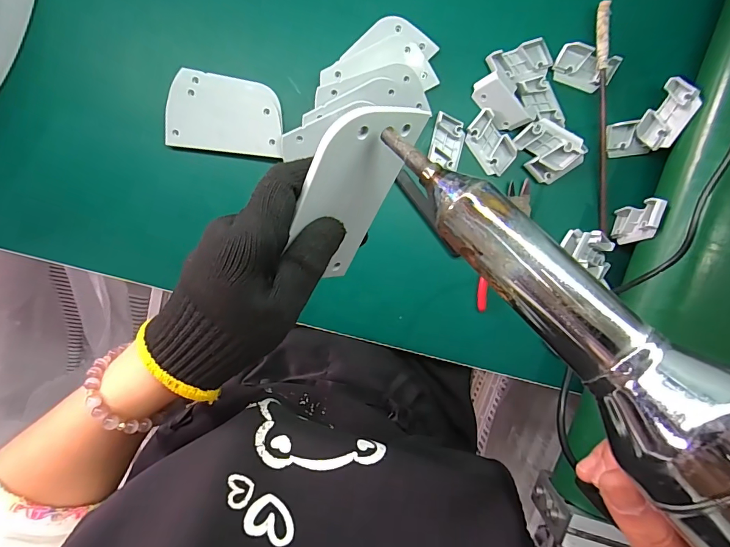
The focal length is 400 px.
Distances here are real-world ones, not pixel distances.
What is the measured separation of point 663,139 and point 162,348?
50.7cm

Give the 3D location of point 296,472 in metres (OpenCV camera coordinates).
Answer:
(-0.038, 0.110, 0.221)

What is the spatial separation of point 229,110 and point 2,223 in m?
0.284

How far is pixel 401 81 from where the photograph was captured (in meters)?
0.410

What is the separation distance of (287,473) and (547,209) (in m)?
0.395

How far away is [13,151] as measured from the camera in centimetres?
41.9

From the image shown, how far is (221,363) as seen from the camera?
0.698 feet

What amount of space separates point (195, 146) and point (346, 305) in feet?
0.782

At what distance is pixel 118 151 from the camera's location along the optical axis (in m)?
0.426

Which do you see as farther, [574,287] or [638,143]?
[638,143]

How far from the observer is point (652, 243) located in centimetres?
42.6

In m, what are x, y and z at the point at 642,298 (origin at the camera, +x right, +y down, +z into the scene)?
(0.296, 0.027, 0.425)

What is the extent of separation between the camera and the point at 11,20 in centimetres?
38.9

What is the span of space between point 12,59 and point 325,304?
0.404 metres

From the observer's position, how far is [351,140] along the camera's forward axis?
0.668ft

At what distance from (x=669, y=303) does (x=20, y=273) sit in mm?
992

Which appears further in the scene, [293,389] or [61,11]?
[61,11]

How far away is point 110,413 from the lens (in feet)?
0.729

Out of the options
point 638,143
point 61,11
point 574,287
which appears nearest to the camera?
point 574,287

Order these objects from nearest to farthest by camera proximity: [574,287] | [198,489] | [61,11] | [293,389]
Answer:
1. [574,287]
2. [198,489]
3. [293,389]
4. [61,11]

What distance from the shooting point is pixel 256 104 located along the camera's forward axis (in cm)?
41.3

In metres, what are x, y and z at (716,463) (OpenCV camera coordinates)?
(0.104, 0.056, 0.118)
